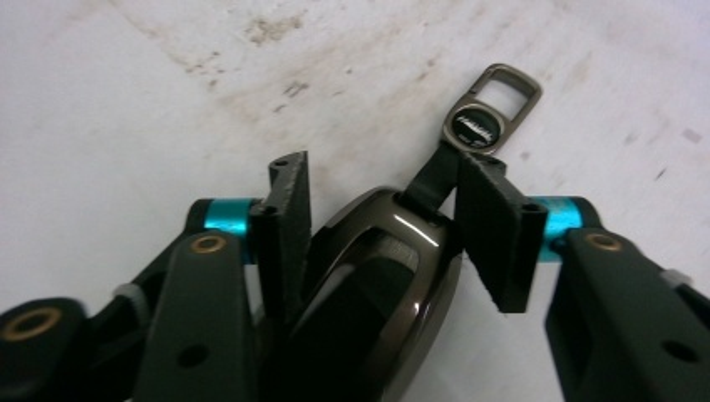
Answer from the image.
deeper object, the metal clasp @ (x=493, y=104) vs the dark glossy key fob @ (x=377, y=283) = metal clasp
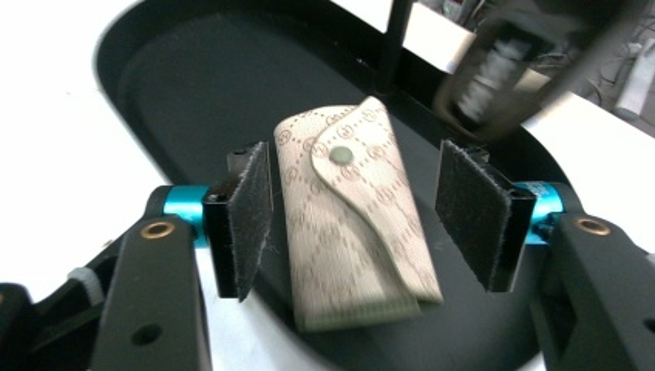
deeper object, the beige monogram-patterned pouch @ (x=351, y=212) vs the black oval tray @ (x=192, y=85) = black oval tray
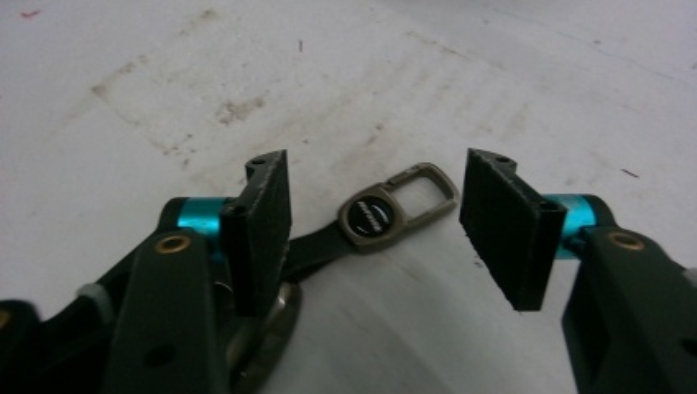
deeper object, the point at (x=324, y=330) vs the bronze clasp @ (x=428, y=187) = bronze clasp @ (x=428, y=187)
